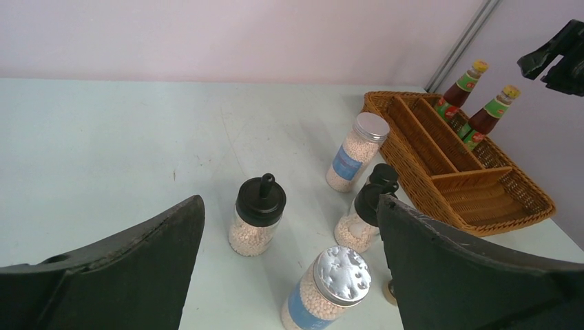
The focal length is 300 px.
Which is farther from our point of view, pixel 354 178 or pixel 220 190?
pixel 354 178

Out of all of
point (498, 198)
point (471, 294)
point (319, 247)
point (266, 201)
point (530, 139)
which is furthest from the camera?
point (530, 139)

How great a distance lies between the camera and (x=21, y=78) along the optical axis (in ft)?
1.796

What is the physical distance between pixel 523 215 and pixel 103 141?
2.773 feet

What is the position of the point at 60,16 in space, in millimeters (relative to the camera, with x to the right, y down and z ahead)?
(-397, -257, 501)

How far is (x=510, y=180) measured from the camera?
26.48 inches

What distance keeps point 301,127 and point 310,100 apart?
4.50 inches

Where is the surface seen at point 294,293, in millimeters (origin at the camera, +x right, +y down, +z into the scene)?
(1, 149, 345)

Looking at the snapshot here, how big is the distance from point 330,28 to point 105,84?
19.79 inches

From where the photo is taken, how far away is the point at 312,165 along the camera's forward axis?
587 mm

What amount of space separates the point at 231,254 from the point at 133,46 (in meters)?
0.452

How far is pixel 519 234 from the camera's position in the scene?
61.1cm

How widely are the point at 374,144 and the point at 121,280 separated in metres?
0.442

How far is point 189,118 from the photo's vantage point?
586 mm

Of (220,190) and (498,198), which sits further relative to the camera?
(498,198)

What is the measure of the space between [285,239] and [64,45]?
20.90 inches

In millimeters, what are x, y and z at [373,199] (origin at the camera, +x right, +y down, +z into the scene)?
(111, 46, 411)

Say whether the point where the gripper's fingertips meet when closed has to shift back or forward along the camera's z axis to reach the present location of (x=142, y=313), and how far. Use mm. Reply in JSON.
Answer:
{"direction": "back", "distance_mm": 62}

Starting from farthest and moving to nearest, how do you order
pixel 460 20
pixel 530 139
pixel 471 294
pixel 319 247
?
pixel 460 20, pixel 530 139, pixel 319 247, pixel 471 294

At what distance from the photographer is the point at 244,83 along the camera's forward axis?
2.338 ft

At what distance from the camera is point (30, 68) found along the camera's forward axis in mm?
543

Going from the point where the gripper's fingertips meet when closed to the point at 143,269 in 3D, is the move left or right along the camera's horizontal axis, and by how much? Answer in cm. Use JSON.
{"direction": "left", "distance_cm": 4.3}

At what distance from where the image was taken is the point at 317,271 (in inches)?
11.28

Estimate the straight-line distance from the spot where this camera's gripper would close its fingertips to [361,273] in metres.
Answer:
0.182

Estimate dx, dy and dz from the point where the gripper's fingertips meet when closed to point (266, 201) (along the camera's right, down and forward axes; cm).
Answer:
(-3.2, 2.5, 21.5)

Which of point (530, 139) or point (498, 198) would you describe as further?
point (530, 139)

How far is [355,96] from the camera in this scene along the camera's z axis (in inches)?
31.88
